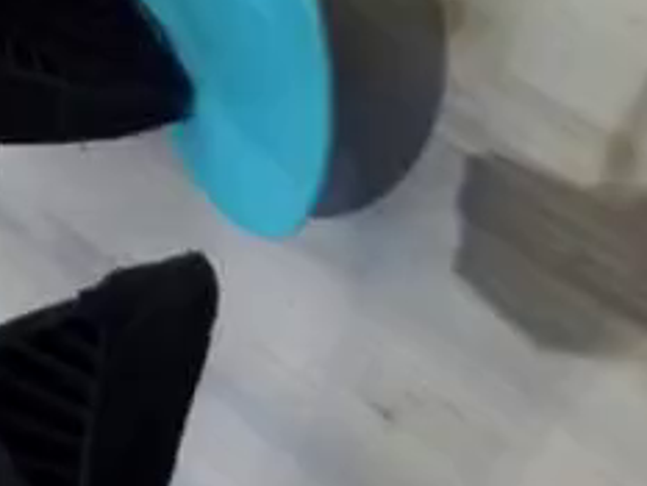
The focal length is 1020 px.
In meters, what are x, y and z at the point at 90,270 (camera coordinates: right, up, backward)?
(-0.085, -0.010, -0.390)

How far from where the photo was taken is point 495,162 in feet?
0.938

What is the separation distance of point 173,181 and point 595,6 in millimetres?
161

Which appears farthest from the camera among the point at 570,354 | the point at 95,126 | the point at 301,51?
the point at 95,126

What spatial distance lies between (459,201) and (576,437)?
0.077 metres

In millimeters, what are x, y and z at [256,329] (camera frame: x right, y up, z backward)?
(-22, -29, -351)

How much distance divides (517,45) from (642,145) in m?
0.044

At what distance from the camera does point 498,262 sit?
0.294m

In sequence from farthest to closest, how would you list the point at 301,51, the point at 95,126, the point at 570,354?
the point at 95,126, the point at 570,354, the point at 301,51

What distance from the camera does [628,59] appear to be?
25.7cm

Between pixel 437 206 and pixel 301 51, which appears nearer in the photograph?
pixel 301 51

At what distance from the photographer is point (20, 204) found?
0.402 m

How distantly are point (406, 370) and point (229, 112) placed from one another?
9.8 centimetres

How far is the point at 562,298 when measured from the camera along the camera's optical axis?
0.285 meters

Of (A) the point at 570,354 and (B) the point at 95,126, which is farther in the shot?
(B) the point at 95,126

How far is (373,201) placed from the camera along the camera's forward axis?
31.2 cm

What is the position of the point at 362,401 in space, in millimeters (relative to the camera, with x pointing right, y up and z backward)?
(13, -52, -335)

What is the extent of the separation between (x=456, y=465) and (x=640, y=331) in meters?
0.079

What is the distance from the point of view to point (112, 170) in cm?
37.0

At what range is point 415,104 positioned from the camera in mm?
296

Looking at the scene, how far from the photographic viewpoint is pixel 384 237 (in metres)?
0.314
